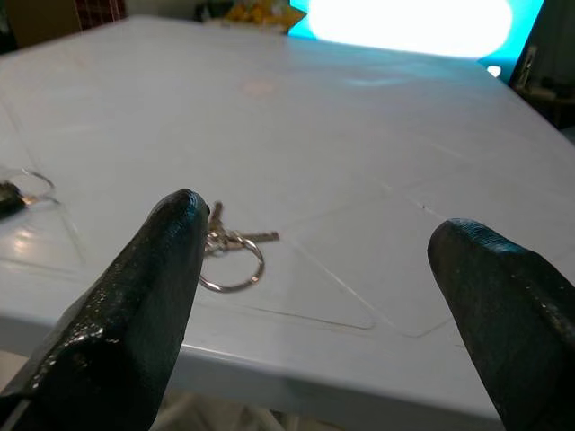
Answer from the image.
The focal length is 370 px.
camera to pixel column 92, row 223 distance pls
9.2 in.
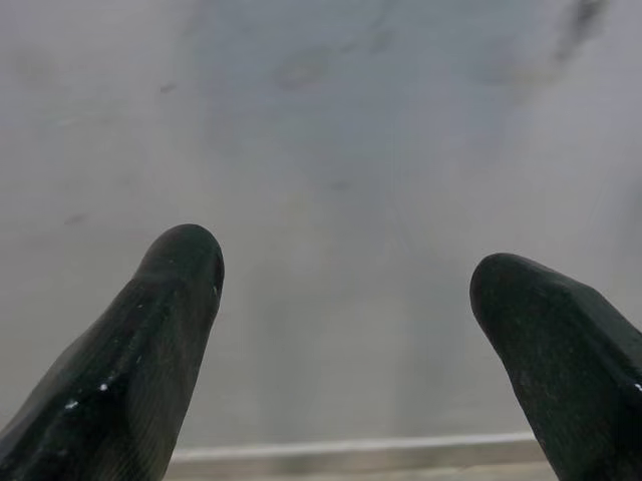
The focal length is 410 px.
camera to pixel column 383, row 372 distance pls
31.2 in.
